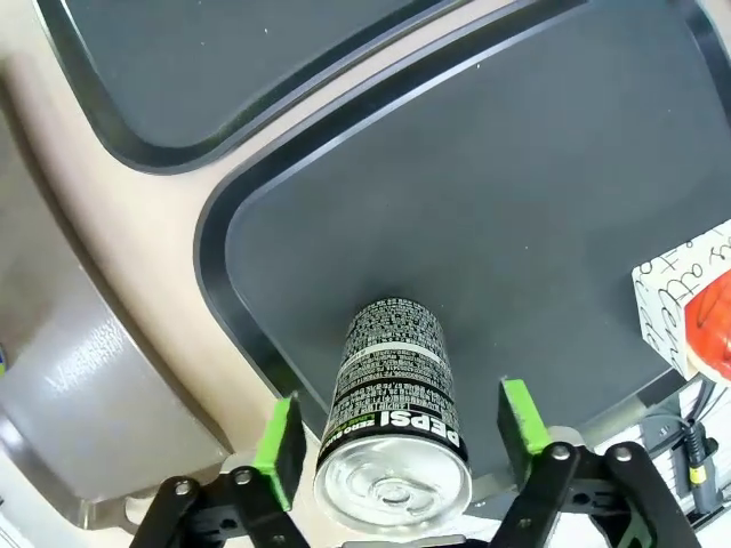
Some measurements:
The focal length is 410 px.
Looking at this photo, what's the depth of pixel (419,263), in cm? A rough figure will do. 22 centimetres
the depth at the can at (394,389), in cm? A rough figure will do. 13 centimetres
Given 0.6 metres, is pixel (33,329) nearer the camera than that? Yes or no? yes
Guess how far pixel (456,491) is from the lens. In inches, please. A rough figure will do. 5 inches
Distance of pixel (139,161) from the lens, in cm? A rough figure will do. 20 centimetres
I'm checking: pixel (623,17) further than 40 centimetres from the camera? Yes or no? no
